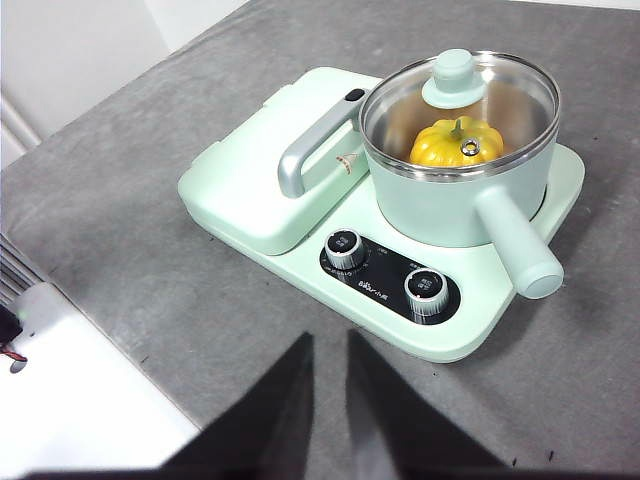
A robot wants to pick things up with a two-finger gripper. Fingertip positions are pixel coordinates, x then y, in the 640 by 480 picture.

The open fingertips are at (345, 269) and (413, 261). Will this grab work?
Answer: No

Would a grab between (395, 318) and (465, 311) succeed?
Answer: No

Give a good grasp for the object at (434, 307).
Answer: [[393, 298], [461, 292]]

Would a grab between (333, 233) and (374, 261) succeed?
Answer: Yes

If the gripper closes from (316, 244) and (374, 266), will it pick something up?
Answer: Yes

